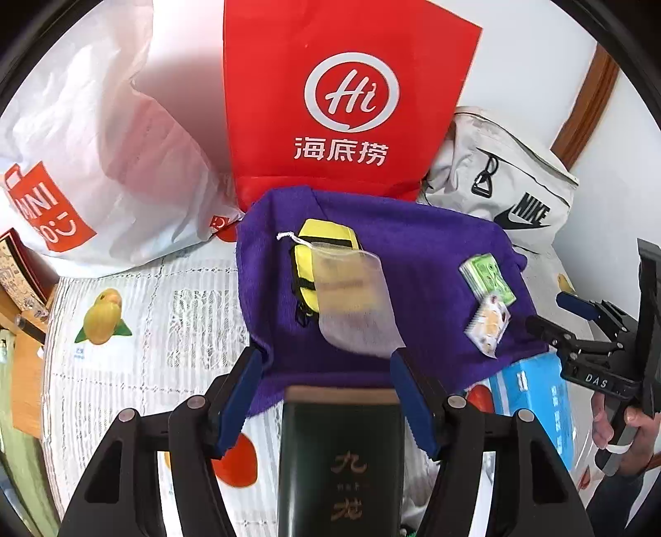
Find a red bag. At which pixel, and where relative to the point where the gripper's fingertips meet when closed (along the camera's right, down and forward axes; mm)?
(343, 103), offset (15, -200, 54)

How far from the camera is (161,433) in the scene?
2.34 inches

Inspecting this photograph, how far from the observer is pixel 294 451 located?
0.124 meters

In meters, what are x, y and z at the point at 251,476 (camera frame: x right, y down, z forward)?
(-0.060, 0.152, 0.156)

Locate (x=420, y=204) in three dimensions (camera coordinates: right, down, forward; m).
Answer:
(0.119, -0.104, 0.293)

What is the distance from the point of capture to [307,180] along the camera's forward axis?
0.263m

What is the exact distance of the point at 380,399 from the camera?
0.146 m

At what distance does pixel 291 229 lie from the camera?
0.262 m

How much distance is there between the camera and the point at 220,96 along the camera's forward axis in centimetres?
22.8

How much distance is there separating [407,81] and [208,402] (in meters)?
0.267

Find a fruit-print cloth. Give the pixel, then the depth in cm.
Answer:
(136,331), 19.5 cm

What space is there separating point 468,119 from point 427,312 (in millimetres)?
267

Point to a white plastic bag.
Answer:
(103, 145)

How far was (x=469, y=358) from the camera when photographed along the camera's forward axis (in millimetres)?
230

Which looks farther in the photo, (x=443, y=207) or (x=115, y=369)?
(x=443, y=207)

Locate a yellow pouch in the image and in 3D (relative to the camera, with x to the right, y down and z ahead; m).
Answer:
(326, 240), at (0.000, -0.046, 0.245)

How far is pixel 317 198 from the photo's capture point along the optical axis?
27.1cm

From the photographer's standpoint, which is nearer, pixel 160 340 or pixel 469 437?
pixel 469 437

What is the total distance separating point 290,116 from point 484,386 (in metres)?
0.336

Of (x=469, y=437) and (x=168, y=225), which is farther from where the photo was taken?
(x=168, y=225)

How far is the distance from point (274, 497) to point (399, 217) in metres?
0.324

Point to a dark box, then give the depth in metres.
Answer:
[338, 455], 0.125 metres

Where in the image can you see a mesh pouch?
(351, 306)
